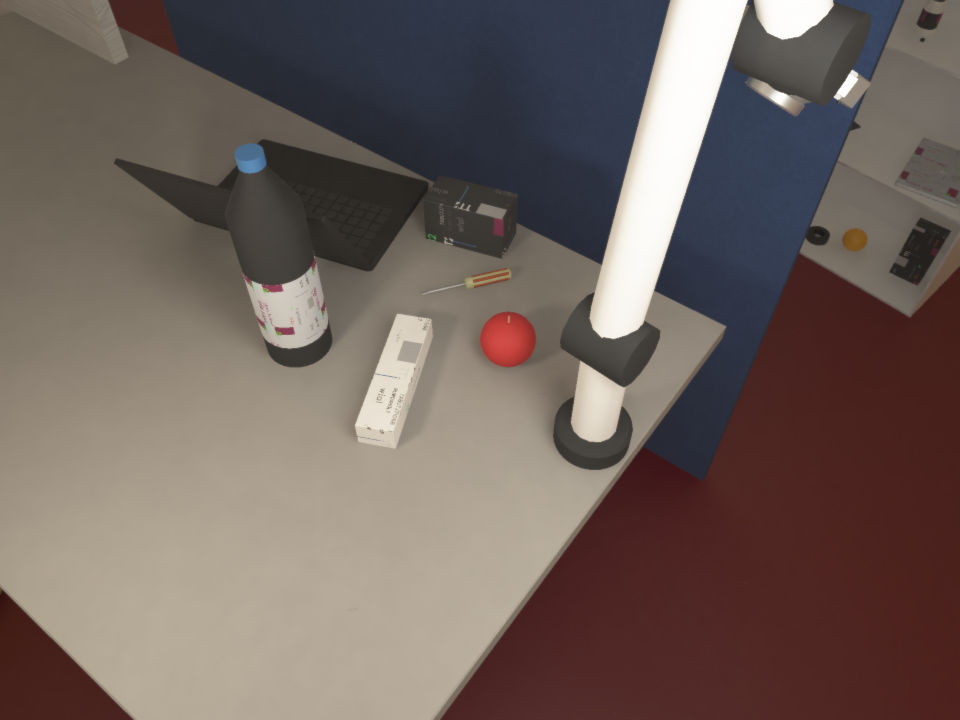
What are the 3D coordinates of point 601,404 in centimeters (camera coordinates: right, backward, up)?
(13.5, -89.9, -4.9)

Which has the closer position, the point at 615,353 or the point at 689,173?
the point at 689,173

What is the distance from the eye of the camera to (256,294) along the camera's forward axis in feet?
3.19

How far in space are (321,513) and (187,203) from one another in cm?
50.9

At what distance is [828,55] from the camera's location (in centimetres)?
60.1

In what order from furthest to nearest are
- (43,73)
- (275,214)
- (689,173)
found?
(43,73) > (275,214) > (689,173)

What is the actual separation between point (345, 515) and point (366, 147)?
1091 millimetres

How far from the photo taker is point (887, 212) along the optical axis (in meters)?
2.34

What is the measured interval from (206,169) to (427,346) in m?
0.54

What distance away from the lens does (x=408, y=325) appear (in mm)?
1069

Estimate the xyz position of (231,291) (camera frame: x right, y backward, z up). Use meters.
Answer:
(-0.355, -1.160, 0.098)

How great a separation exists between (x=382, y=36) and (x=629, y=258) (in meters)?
1.01

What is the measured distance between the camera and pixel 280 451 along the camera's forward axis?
990 millimetres

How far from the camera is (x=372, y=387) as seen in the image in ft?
3.30

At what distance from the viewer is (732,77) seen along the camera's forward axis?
3.801 feet

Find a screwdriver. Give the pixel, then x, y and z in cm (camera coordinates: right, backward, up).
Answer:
(478, 280), at (-0.2, -115.1, 11.3)

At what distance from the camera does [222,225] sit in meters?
1.22

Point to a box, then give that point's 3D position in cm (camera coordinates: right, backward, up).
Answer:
(470,216), at (-1.4, -115.9, 20.5)

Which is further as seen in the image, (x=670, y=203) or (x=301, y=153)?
(x=301, y=153)
